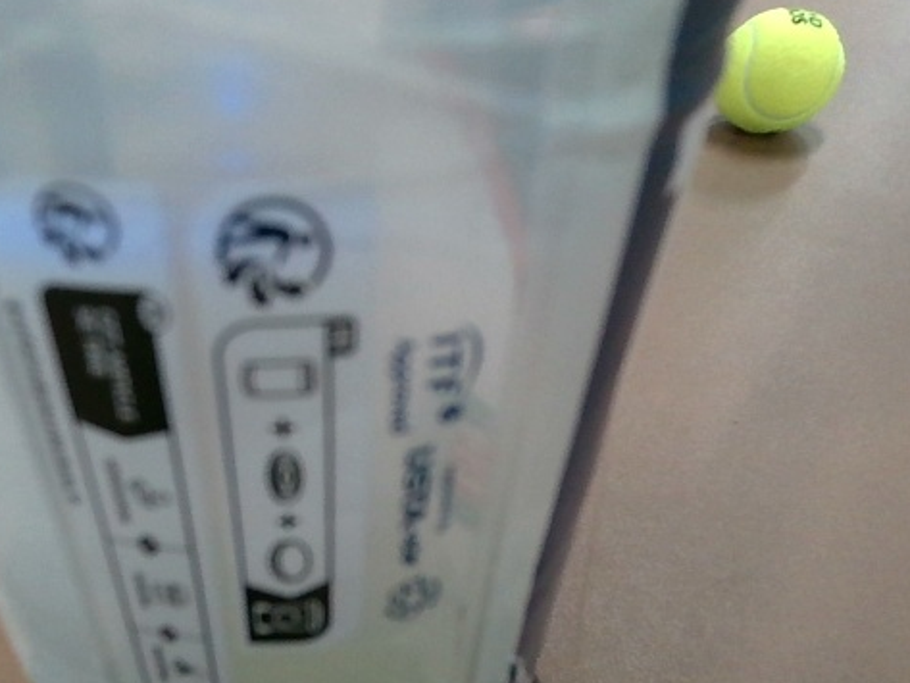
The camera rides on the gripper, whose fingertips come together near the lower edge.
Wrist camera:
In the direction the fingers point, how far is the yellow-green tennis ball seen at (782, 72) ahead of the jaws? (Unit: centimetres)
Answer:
About 25.4 cm.
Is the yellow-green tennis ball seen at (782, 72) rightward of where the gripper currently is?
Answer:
Yes.
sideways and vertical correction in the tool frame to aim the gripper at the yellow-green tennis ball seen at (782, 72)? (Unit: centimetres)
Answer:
24.2 cm to the right, 21.7 cm up.
